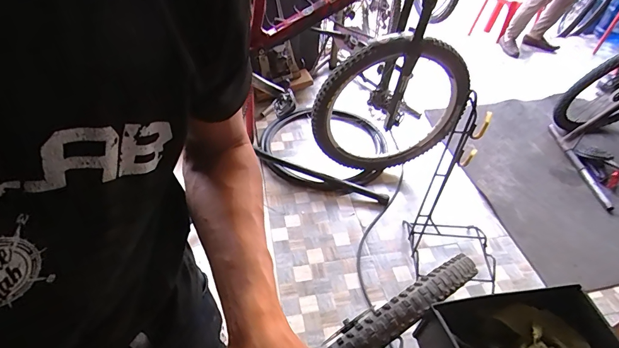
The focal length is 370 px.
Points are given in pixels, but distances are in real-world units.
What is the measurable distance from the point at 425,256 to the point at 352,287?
348 millimetres

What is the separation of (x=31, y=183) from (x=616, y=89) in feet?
9.05

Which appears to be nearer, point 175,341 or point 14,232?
point 14,232

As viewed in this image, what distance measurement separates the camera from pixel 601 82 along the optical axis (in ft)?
7.51

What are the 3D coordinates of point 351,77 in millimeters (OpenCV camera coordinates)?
(164, -376, 1434)

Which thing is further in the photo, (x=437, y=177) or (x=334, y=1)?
(x=437, y=177)

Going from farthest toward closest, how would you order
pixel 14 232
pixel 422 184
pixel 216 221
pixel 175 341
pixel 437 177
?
pixel 422 184
pixel 437 177
pixel 175 341
pixel 216 221
pixel 14 232

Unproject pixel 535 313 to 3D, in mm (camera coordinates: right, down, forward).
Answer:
(418, 257, 678)

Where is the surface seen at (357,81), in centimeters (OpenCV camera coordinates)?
(30.5, -59.5, 234.6)

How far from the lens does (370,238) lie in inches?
63.57

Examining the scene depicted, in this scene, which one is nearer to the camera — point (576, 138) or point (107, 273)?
point (107, 273)

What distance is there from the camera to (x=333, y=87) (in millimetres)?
1444

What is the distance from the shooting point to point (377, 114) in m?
1.73

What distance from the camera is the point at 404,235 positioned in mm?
1579

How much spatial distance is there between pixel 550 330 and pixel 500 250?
1.02 metres

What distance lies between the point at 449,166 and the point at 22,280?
1182 mm

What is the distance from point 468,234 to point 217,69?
153.4cm

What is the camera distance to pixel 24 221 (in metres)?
0.21

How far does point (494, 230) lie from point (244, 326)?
5.387 ft

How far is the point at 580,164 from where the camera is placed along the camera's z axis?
1.91 metres

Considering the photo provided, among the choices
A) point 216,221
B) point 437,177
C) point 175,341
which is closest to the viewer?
point 216,221

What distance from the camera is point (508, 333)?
2.213ft

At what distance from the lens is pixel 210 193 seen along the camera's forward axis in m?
0.40
